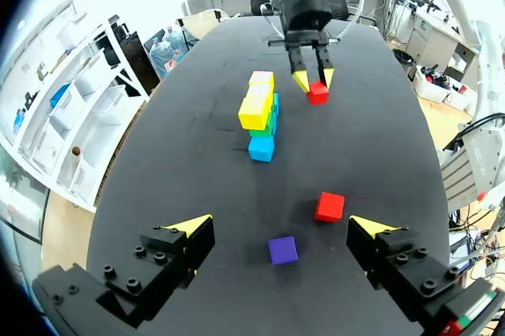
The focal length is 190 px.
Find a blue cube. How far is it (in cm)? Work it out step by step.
Position in the image: (260, 149)
Edge pixels: (248, 149), (273, 149)
Size in the image = 273 - 248 = 25 px
Actual size ≈ 3.5 cm
Depth = focal length · actual size / size in the image = 190 · 3.5 / 25 = 26.6 cm
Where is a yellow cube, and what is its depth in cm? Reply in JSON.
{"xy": [252, 113], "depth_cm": 21.9}
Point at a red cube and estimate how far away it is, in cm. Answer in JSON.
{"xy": [330, 203], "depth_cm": 21.8}
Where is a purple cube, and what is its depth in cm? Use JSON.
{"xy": [282, 247], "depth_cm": 19.3}
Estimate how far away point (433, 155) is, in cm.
27.8
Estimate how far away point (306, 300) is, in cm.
17.8
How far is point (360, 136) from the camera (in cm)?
30.5
